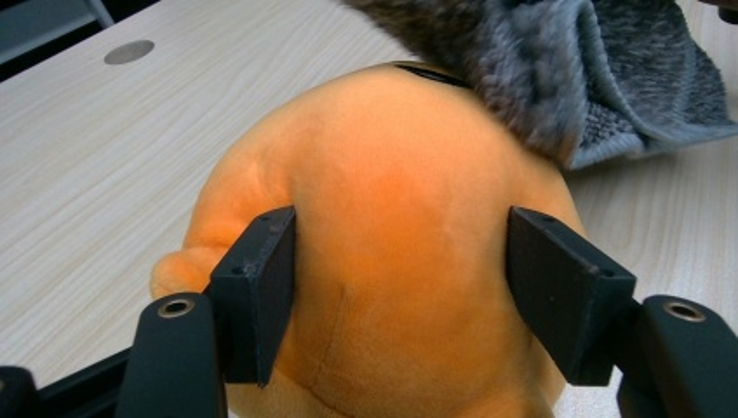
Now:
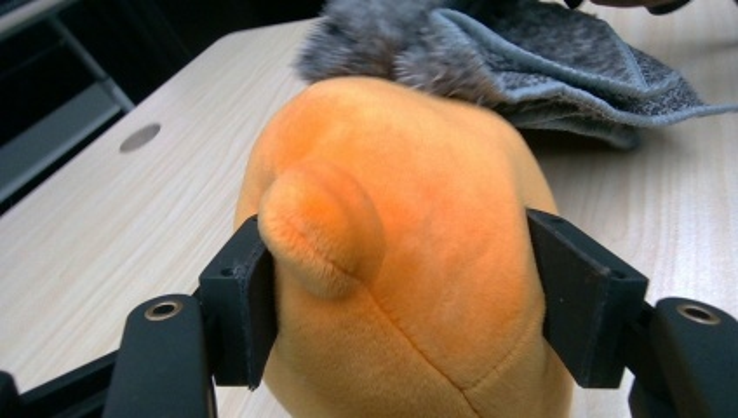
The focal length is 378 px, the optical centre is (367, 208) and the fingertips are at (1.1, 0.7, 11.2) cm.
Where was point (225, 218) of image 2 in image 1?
[220, 155]
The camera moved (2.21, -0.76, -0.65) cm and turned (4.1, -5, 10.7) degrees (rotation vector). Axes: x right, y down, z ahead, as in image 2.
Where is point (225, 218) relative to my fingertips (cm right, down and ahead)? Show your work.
Same point in image 1: (220, 155)
Lens distortion: small
Corrected for the turn = (220, 155) rotated by (-4.1, 5, -10.7) degrees = (253, 208)
Parallax in x = 253 - 225 = 28 px
Pixels from centre = 253 - 367 = -114 px
Depth = (focal length * move right - pixels from centre * move ahead) / parallax = (378 * 2.21 - (-114) * (-0.65)) / 28 = (835.38 - 74.1) / 28 = 761.28 / 28 = 27.2 cm
Right of the camera = (x - centre x) * depth / focal length = (225 - 367) * 27.2 / 378 = -10.2 cm
Down from the camera = (y - centre y) * depth / focal length = (218 - 208) * 27.2 / 378 = 0.7 cm
From the fingertips = (right, down, depth) - fingertips = (-10.2, 0.7, 27.2) - (1.1, 0.7, 11.2) = (-11.3, 0.0, 16.0) cm
Would the fingertips close on that exact spot? no
